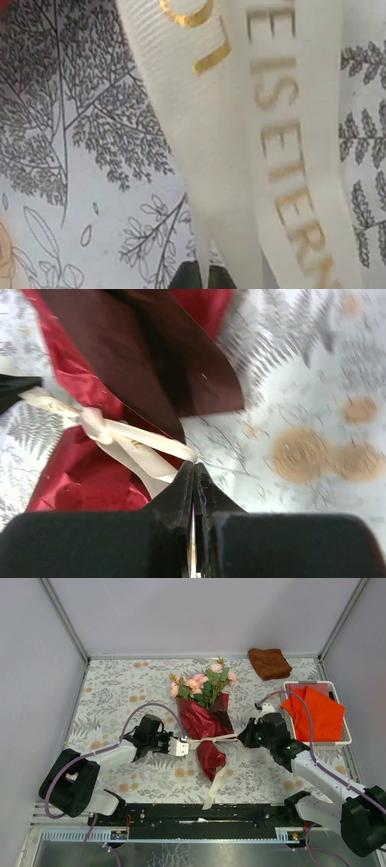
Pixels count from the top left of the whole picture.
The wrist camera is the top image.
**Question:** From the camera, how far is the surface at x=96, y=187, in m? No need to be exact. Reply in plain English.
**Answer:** From the viewpoint of this photo, the surface at x=96, y=187 is 0.19 m away.

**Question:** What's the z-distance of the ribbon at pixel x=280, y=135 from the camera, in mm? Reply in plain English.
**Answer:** The ribbon at pixel x=280, y=135 has a depth from the camera of 121 mm.

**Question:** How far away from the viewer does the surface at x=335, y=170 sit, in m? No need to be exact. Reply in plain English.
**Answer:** The surface at x=335, y=170 lies at roughly 0.14 m from the camera.

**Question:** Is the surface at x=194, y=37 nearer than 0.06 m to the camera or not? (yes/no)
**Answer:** No

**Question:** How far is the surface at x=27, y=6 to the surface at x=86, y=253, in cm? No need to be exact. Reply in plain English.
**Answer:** distance from the surface at x=27, y=6 to the surface at x=86, y=253 is roughly 8 cm

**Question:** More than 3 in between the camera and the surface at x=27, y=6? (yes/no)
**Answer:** Yes

